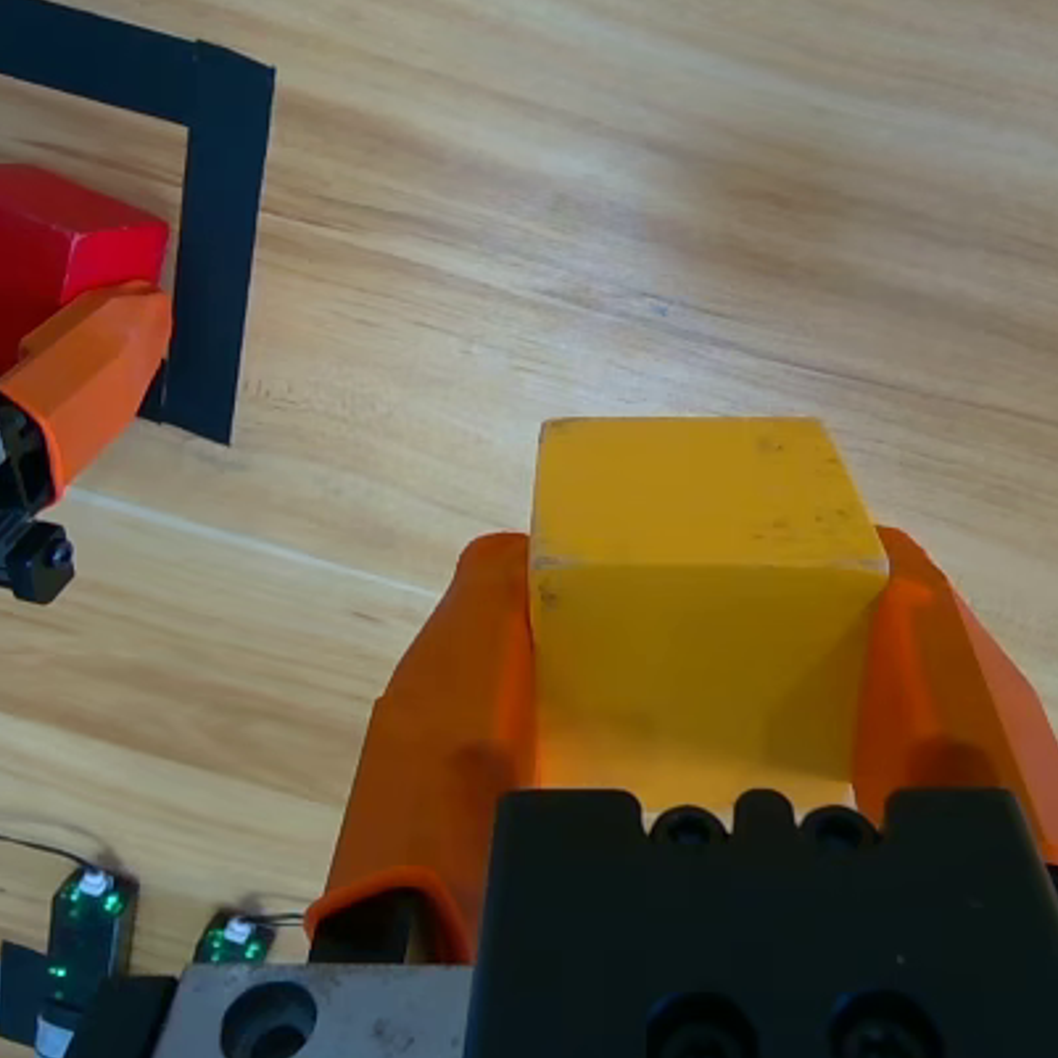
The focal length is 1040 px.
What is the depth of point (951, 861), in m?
0.076
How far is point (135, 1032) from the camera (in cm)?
7.5
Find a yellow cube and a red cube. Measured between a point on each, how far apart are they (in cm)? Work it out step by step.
Yellow cube: pixel (708, 563), depth ≈ 12.0 cm
Red cube: pixel (3, 246), depth ≈ 22.7 cm
Difference in the image plane ≈ 16.3 cm
Depth difference = 22.7 - 12.0 = 10.7 cm
Distance = √(difference in the image plane² + depth difference²) = √(16.3² + 10.7²) = 19.5 cm
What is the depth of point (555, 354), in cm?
27.1
